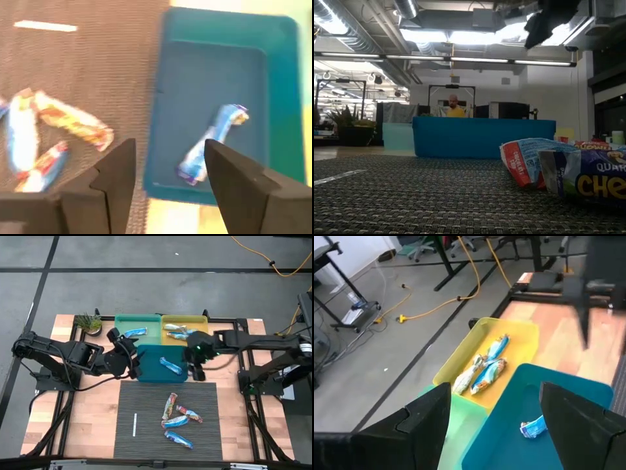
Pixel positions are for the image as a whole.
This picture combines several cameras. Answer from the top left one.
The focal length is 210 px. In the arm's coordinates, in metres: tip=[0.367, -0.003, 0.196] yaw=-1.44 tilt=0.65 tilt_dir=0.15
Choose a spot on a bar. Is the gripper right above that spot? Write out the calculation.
Bar: pixel (221, 124)
Going straight down, the gripper lands at: (156, 169)
Offset right in the image ≈ 0.088 m
Offset up in the image ≈ 0.058 m
Image right, in the arm's axes = (cos(yaw), sin(yaw)) = (cos(-1.44), sin(-1.44)) = (0.130, -0.991)
Image up, in the arm's axes = (-sin(yaw), cos(yaw)) = (0.991, 0.130)
Move = offset right × image right + offset up × image up = 0.088 × (0.130, -0.991) + 0.058 × (0.991, 0.130) = (0.069, -0.080) m
Target = tip + move = (0.367, -0.003) + (0.069, -0.080) = (0.436, -0.083) m
Distance to move = √(0.069² + (-0.080)²) = 0.106 m
Lined up (within 0.02 m)? 0.106 ≥ 0.02, so no
